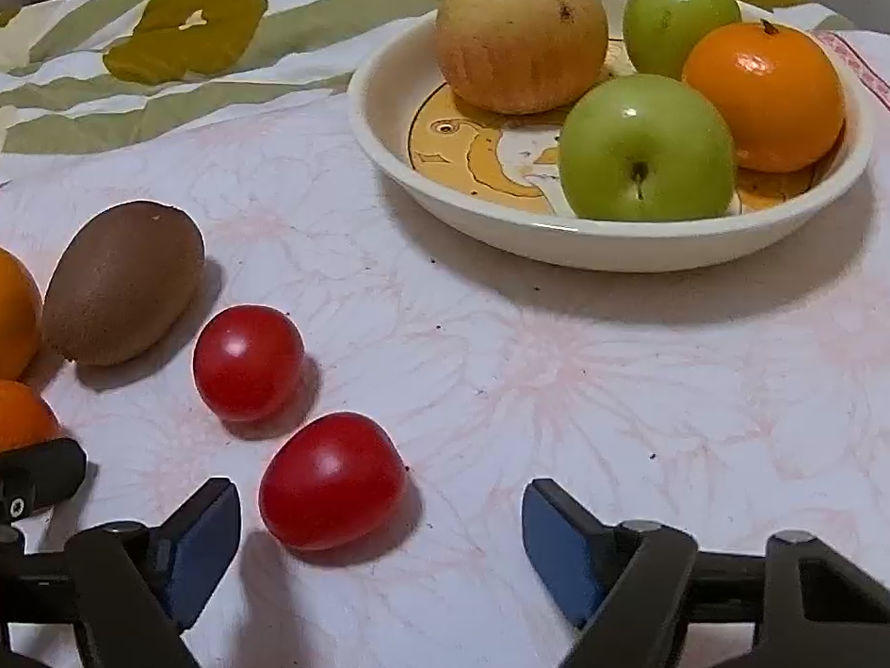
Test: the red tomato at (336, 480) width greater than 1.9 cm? yes
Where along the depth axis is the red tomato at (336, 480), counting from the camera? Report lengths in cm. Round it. I'd say 16 cm.
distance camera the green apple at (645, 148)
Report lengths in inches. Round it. It's 7 in away.
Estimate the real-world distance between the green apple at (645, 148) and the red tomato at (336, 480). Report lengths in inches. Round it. Straight line: 5 in.
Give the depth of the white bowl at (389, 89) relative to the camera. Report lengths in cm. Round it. About 28 cm.
